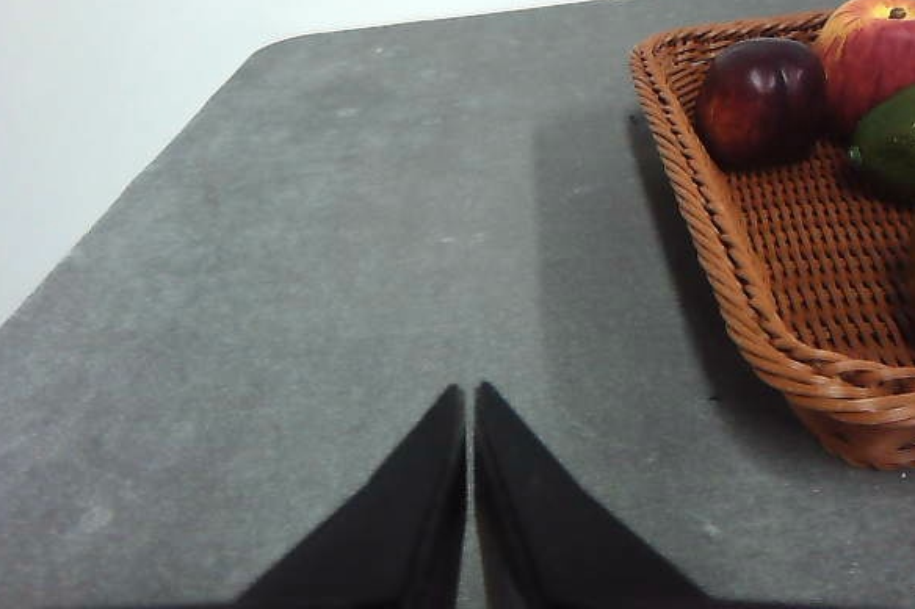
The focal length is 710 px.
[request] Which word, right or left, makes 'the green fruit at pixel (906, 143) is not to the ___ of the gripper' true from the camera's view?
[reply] Left.
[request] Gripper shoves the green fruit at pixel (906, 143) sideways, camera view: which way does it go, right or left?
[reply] Right.
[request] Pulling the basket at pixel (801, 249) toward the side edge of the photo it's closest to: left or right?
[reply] Right.
